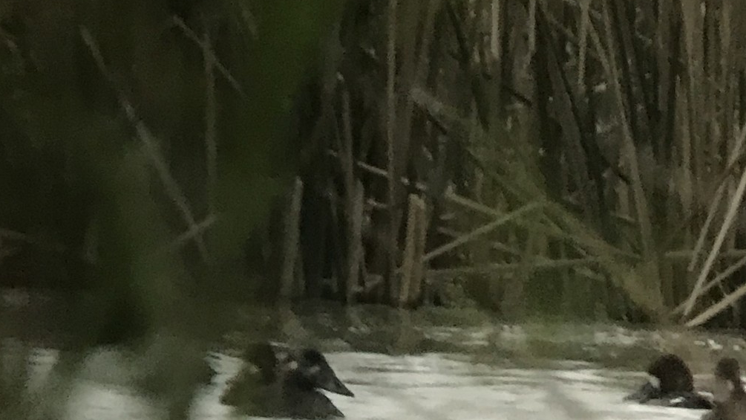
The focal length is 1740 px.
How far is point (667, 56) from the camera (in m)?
5.443
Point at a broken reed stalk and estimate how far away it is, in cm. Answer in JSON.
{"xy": [291, 241], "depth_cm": 492.3}
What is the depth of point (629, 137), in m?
5.368
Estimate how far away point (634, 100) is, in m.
5.389
